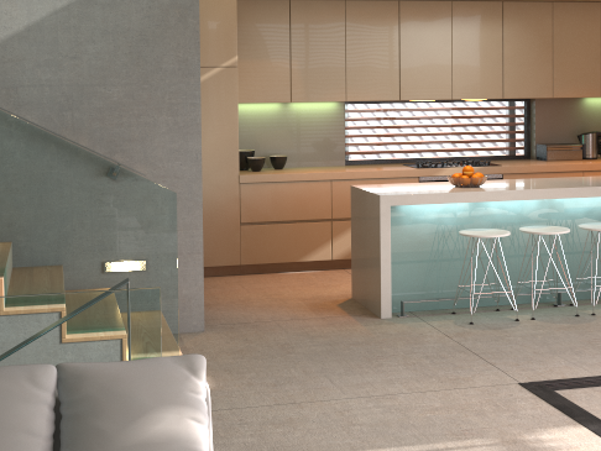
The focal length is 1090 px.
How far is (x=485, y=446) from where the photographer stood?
526cm

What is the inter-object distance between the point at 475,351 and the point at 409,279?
1.28 meters

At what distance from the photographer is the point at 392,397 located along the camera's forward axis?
6088mm

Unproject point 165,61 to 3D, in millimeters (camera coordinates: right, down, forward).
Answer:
(-925, -1124, 7433)

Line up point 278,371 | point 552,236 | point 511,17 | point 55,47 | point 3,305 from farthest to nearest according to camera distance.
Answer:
point 511,17
point 552,236
point 55,47
point 278,371
point 3,305

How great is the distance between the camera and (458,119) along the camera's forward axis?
10.9 meters

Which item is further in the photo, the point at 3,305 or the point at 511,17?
the point at 511,17

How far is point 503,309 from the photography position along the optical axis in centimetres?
825

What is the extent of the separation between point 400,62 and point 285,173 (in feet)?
5.09

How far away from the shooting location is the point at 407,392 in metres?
6.18

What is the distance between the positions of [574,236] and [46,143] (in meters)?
4.31

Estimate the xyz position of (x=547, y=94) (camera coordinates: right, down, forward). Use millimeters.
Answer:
(2411, -1277, 10527)

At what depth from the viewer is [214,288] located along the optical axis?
365 inches

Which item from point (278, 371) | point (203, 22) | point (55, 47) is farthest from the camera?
point (203, 22)

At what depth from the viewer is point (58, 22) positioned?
23.8ft

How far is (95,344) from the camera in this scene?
13.5 feet

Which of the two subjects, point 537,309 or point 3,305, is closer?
point 3,305

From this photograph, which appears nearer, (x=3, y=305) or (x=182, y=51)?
(x=3, y=305)

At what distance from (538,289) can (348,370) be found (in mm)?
1930

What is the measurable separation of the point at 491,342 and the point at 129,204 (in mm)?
2613

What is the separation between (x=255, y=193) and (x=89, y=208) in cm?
372

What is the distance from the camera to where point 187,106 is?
7510mm

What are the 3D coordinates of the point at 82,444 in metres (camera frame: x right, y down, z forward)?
(-0.66, 0.66, 3.43)
